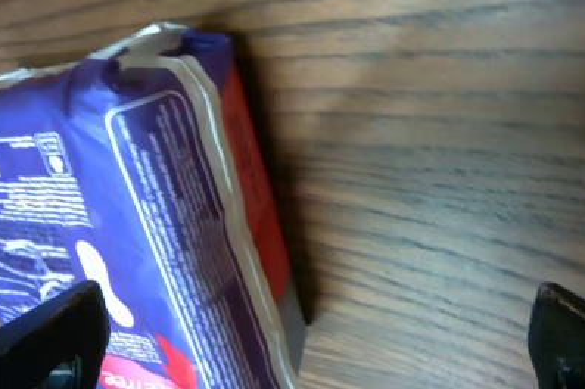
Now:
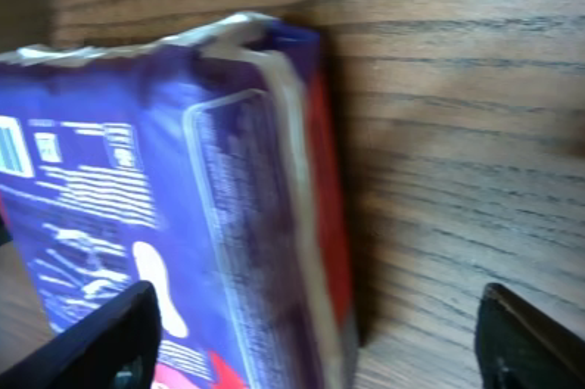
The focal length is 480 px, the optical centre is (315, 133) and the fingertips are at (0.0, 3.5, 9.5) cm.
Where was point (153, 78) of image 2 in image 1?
[75, 90]
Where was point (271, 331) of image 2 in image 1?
[209, 309]
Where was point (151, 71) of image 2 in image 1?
[72, 83]
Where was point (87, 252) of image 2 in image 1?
[34, 259]
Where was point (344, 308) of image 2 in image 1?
[281, 285]
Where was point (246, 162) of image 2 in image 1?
[167, 157]
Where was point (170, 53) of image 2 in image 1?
[89, 67]
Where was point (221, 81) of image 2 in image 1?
[138, 87]
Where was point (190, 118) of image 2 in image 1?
[111, 122]
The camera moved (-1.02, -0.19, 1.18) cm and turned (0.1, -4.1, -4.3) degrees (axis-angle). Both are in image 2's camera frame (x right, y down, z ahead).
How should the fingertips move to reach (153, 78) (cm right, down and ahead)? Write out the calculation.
Match in image 1: (75, 90)
Lens distortion: small, but the point shifts too little to triangulate reliably
Depth by eye ≈ 10.4 cm
Right of the camera = (x − centre x) × depth / focal length = (153 − 315) × 10.4 / 480 = -3.5 cm
Down from the camera = (y − centre y) × depth / focal length = (78 − 133) × 10.4 / 480 = -1.2 cm
Offset = (right, down, depth) − fingertips = (-3.5, -1.2, 10.4) − (0.0, 3.5, 9.5) = (-3.5, -4.7, 0.9) cm
Between the fingers? no
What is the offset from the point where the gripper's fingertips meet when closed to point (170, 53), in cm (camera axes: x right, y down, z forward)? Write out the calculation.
Match in image 1: (89, 67)
Lens distortion: small, but the point shifts too little to triangulate reliably
Depth by eye ≈ 10.7 cm
Right of the camera = (x − centre x) × depth / focal length = (170 − 315) × 10.7 / 480 = -3.2 cm
Down from the camera = (y − centre y) × depth / focal length = (53 − 133) × 10.7 / 480 = -1.8 cm
Offset = (right, down, depth) − fingertips = (-3.2, -1.8, 10.7) − (0.0, 3.5, 9.5) = (-3.2, -5.3, 1.2) cm
Between the fingers? no
